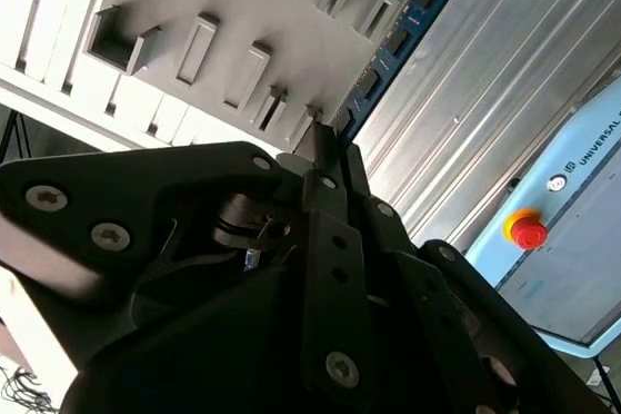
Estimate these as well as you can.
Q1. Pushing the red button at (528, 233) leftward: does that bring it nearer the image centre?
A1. yes

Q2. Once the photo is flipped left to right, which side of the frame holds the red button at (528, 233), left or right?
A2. left

